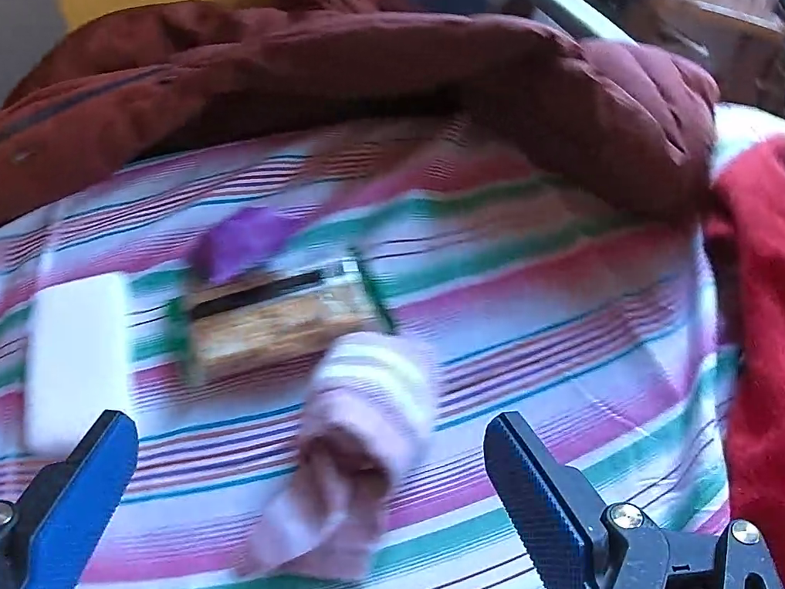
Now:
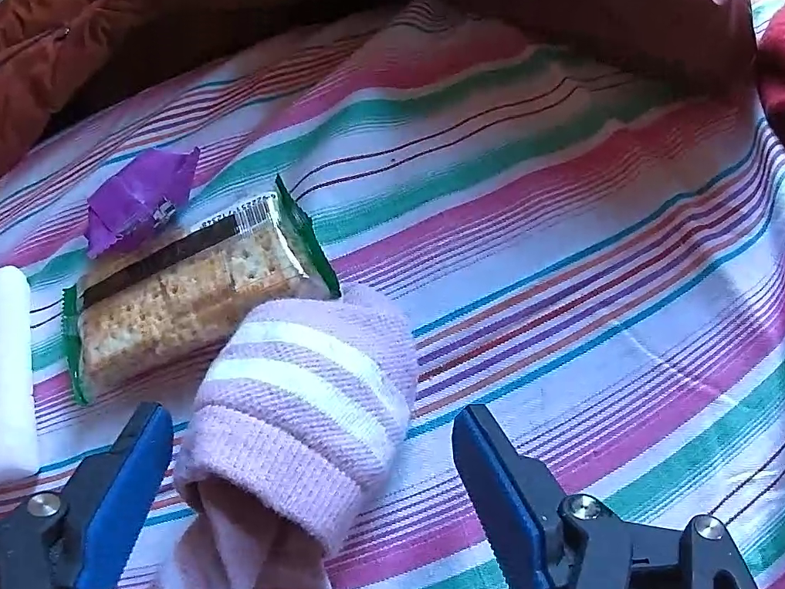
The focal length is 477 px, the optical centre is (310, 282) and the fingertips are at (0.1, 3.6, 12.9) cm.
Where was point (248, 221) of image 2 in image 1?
[334, 276]
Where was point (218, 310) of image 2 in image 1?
[309, 335]
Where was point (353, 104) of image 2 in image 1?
[405, 199]
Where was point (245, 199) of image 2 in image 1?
[329, 258]
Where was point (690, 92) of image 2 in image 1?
[648, 218]
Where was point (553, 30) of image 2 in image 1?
[553, 163]
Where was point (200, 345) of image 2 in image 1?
[289, 357]
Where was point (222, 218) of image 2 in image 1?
[314, 270]
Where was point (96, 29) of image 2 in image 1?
[199, 86]
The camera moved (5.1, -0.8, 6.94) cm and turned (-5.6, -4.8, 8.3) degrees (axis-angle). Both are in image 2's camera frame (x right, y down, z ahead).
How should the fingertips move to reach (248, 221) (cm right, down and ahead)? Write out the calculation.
Same point in image 1: (334, 276)
Lens distortion: small
Corrected for the turn = (334, 276) rotated by (5.6, 4.8, -8.3) degrees = (370, 223)
Disparity in x = 370 - 248 = 122 px
Pixels from centre = 370 - 310 = 60 px
Depth = (focal length · move right - pixels from centre · move ahead) / disparity = (477 · 5.1 - 60 · 6.94) / 122 = (2432.7 - 416.4) / 122 = 2016.3 / 122 = 16.5 cm
Right of the camera = (x - centre x) · depth / focal length = (248 - 310) · 16.5 / 477 = -2.1 cm
Down from the camera = (y - centre y) · depth / focal length = (221 - 282) · 16.5 / 477 = -2.1 cm
From the fingertips = (right, down, depth) - fingertips = (-2.1, -2.1, 16.5) - (0.1, 3.6, 12.9) = (-2.2, -5.7, 3.6) cm
Between the fingers? no
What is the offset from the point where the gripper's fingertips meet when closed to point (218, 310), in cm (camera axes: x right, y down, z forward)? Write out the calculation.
Same point in image 1: (309, 335)
Lens distortion: small
Corrected for the turn = (309, 335) rotated by (5.6, 4.8, -8.3) degrees = (353, 285)
Disparity in x = 353 - 218 = 135 px
Pixels from centre = 353 - 310 = 43 px
Depth = (focal length · move right - pixels from centre · move ahead) / disparity = (477 · 5.1 - 43 · 6.94) / 135 = (2432.7 - 298.42) / 135 = 2134.28 / 135 = 15.8 cm
Right of the camera = (x - centre x) · depth / focal length = (218 - 310) · 15.8 / 477 = -3.0 cm
Down from the camera = (y - centre y) · depth / focal length = (310 - 282) · 15.8 / 477 = 0.9 cm
From the fingertips = (right, down, depth) - fingertips = (-3.0, 0.9, 15.8) - (0.1, 3.6, 12.9) = (-3.1, -2.7, 2.9) cm
Between the fingers? no
